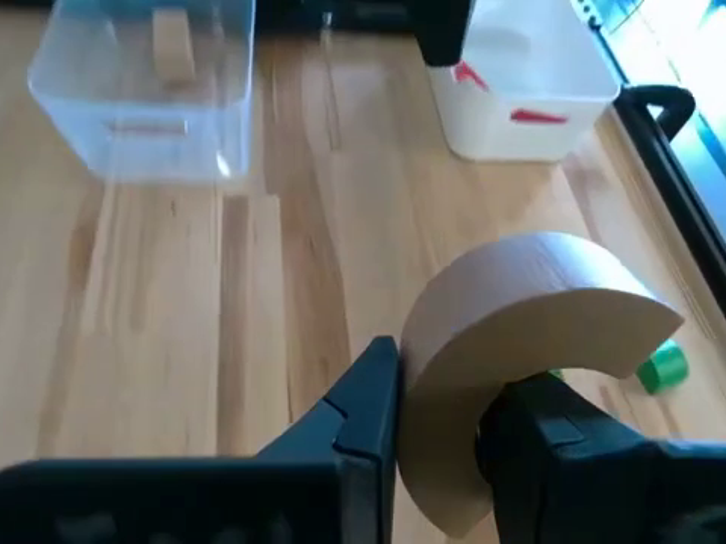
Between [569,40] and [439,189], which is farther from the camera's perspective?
[569,40]

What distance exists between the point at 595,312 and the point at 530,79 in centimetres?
51.8

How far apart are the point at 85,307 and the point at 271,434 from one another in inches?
6.02

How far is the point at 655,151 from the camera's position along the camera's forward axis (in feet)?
1.56

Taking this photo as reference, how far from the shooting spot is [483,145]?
436mm

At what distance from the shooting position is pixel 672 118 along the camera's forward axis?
50.8 cm

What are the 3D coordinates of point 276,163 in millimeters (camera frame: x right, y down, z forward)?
(-73, -92, 421)

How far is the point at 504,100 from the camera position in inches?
15.17

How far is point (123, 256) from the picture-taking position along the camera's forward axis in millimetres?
359

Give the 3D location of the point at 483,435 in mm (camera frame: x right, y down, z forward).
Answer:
(21, 29, 85)

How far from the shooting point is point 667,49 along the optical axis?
7.334 ft

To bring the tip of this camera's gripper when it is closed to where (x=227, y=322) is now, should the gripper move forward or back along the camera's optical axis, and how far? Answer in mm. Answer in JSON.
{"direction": "forward", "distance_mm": 235}

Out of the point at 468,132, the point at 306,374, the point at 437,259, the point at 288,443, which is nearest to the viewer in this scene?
the point at 288,443

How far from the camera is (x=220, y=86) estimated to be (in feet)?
1.51

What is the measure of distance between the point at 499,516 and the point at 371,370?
3.1cm

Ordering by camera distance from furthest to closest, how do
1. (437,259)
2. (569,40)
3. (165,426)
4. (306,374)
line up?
(569,40) > (437,259) > (306,374) > (165,426)

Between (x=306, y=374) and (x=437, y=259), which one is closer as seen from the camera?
(x=306, y=374)

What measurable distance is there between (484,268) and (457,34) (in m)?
0.10

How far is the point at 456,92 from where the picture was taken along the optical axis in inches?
16.56

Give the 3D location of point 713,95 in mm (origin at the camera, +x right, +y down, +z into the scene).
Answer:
(1561, -786, 2088)

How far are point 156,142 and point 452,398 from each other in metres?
0.34

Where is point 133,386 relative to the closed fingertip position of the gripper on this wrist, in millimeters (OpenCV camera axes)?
(-160, 53, 205)

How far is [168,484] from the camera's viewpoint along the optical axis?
3.6 cm

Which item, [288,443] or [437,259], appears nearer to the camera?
[288,443]

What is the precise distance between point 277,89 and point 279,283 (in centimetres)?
21.0

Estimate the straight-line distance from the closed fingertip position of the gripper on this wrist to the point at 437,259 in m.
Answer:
0.29

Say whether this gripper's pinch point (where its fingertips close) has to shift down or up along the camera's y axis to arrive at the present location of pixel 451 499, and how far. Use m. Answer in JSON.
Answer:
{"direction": "down", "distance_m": 0.025}
